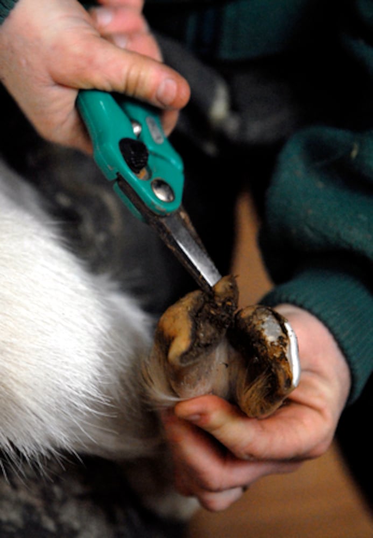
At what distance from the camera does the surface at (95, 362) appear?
36.8 cm, roughly.

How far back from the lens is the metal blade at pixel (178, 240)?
The depth is 37.8 cm.

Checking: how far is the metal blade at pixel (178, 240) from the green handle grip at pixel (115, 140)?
~5.5 cm

